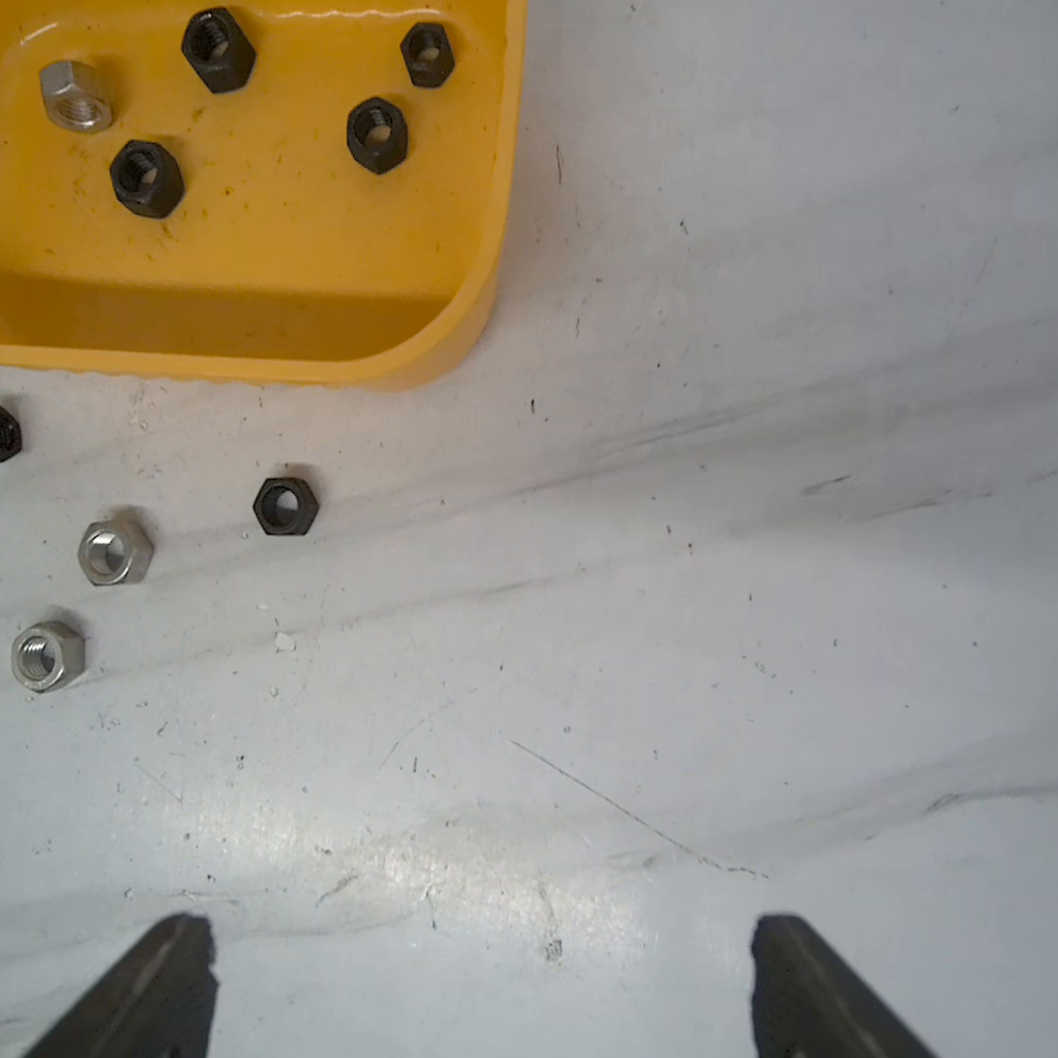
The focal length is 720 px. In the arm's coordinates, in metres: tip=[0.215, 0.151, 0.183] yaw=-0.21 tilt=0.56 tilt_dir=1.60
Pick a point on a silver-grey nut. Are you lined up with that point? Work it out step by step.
Silver-grey nut: pixel (50, 645)
Where the gripper would land: (553, 732)
Error right in the picture ≈ -0.205 m
Error up in the picture ≈ 0.027 m
Picture right, in the arm's axes = (cos(yaw), sin(yaw)) = (cos(-0.21), sin(-0.21)) = (0.978, -0.208)
Picture up, in the arm's axes = (-sin(yaw), cos(yaw)) = (0.208, 0.978)
Move = error right * picture right + error up * picture up = -0.205 * (0.978, -0.208) + 0.027 * (0.208, 0.978) = (-0.195, 0.069) m
Goal = tip + move = (0.215, 0.151) + (-0.195, 0.069) = (0.020, 0.220) m
Distance to move = sqrt((-0.195)^2 + 0.069^2) = 0.207 m
Lined up (within 0.02 m)? 0.207 >= 0.02, so no
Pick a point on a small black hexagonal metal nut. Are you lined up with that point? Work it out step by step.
Small black hexagonal metal nut: pixel (142, 170)
Where the gripper would land: (553, 732)
Error right in the picture ≈ -0.165 m
Error up in the picture ≈ 0.206 m
Picture right, in the arm's axes = (cos(yaw), sin(yaw)) = (cos(-0.21), sin(-0.21)) = (0.978, -0.208)
Picture up, in the arm's axes = (-sin(yaw), cos(yaw)) = (0.208, 0.978)
Move = error right * picture right + error up * picture up = -0.165 * (0.978, -0.208) + 0.206 * (0.208, 0.978) = (-0.119, 0.236) m
Goal = tip + move = (0.215, 0.151) + (-0.119, 0.236) = (0.096, 0.387) m
Distance to move = sqrt((-0.119)^2 + 0.236^2) = 0.264 m
Lined up (within 0.02 m)? 0.264 >= 0.02, so no
